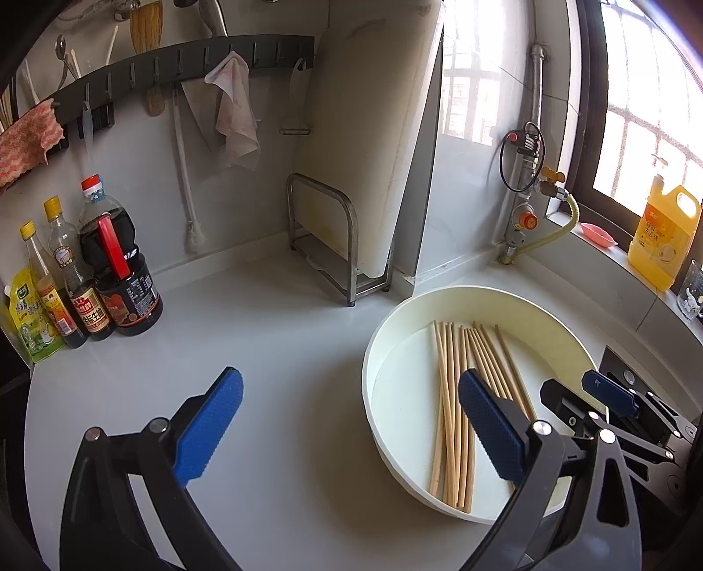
Question: depth from camera for the spot at (261, 139)
Answer: approx. 39.8 centimetres

Question: Depth to the spot at (286, 217), please.
Answer: approx. 51.9 centimetres

Question: How far from the camera would you say the spot at (366, 173) is?
Answer: approx. 31.0 centimetres

Question: i need the depth for the spot at (523, 334)
Answer: approx. 32.7 centimetres

Question: how far between the spot at (286, 217) and the spot at (215, 244)
Answer: approx. 15.1 centimetres

Question: Distance of the spot at (215, 244) from the lens?
Answer: approx. 45.9 centimetres

Question: Give the 3D distance separating the spot at (523, 334) and the spot at (279, 280).
Answer: approx. 41.0 centimetres

